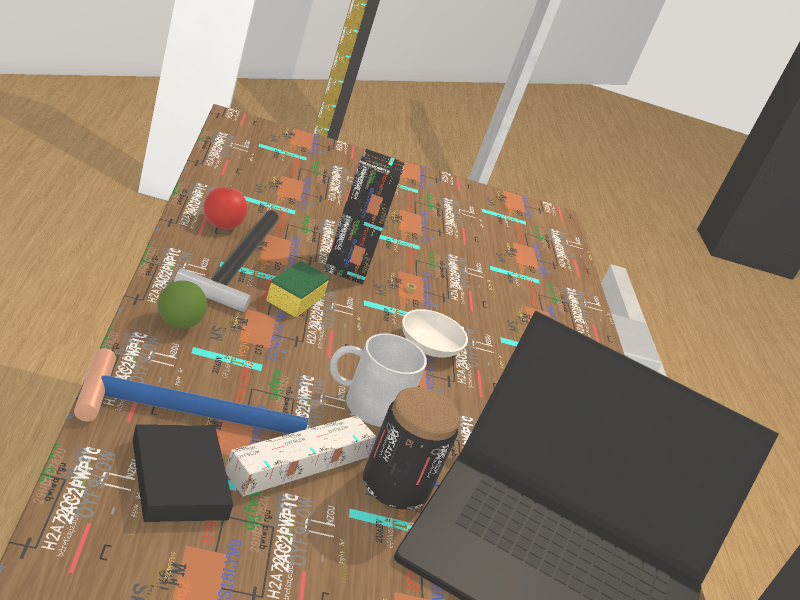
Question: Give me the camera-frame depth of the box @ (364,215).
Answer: 5.0 ft.

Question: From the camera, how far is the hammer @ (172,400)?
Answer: 3.9 ft.

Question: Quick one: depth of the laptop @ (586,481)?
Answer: 4.1 ft.

